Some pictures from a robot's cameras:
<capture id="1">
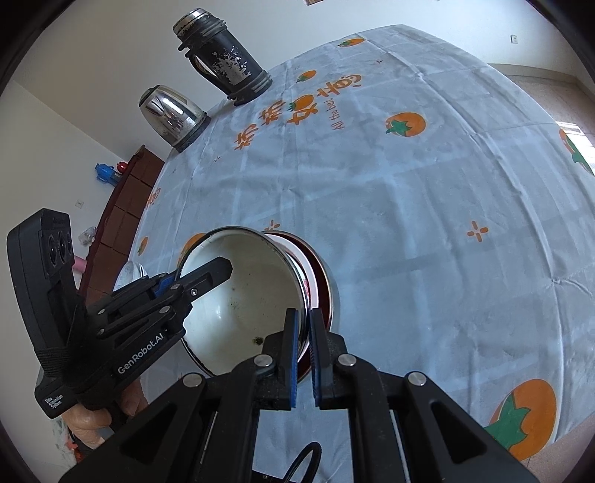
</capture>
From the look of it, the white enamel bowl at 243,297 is seventeen centimetres from the camera.
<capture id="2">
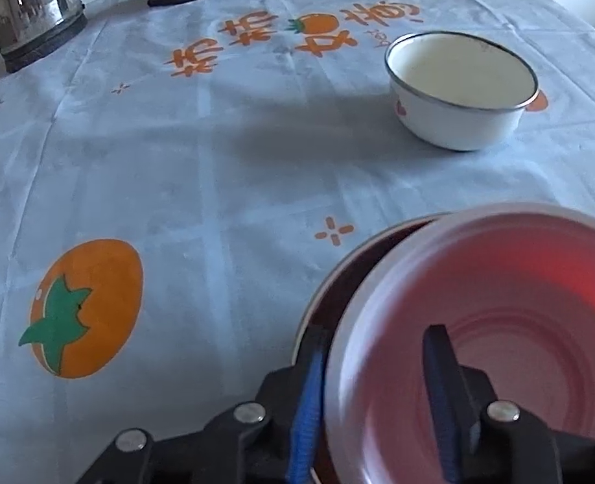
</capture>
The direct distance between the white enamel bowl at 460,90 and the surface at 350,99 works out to nine centimetres.
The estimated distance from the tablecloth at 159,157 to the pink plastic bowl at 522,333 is twenty-six centimetres.
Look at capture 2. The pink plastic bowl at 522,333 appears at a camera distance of thirteen centimetres.
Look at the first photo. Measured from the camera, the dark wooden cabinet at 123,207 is one hundred sixty-eight centimetres away.
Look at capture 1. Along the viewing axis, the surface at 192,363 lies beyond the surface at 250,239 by ten centimetres.
